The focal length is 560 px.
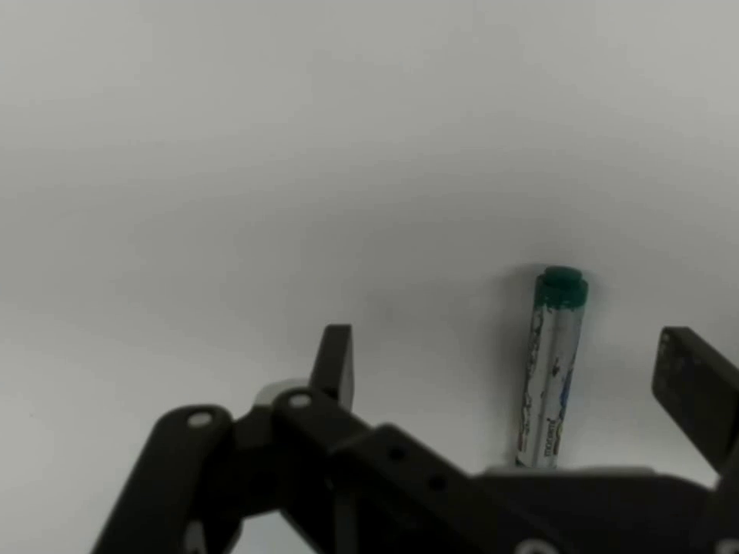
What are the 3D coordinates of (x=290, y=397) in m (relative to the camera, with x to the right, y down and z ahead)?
(-0.016, 0.025, 0.116)

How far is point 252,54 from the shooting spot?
0.207m

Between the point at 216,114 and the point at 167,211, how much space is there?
45 millimetres

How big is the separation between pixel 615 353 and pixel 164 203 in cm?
19.5

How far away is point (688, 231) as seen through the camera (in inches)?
8.40

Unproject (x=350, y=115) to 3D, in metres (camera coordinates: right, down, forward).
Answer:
(-0.007, -0.060, 0.211)

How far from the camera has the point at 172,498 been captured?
0.089m

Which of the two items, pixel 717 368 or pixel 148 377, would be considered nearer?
pixel 717 368

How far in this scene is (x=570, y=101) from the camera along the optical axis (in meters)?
0.202

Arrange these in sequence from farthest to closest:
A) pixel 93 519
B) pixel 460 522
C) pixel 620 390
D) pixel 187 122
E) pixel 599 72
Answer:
pixel 93 519 > pixel 620 390 > pixel 187 122 > pixel 599 72 > pixel 460 522

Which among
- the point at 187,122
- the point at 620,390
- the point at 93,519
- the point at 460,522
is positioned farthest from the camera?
the point at 93,519

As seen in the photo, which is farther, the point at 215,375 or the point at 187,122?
the point at 215,375

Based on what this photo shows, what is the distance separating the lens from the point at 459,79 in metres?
0.203

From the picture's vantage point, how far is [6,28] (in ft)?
0.697

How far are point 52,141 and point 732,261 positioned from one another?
269 mm

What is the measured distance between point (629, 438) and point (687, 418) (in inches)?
4.72

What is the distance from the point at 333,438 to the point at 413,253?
0.133m

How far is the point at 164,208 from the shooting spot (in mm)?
230

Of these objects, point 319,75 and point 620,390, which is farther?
point 620,390

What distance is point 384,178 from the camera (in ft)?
0.715

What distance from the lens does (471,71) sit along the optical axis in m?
0.202

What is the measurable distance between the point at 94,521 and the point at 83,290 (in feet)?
0.414

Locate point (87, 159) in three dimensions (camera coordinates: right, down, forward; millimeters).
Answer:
(-109, -46, 226)
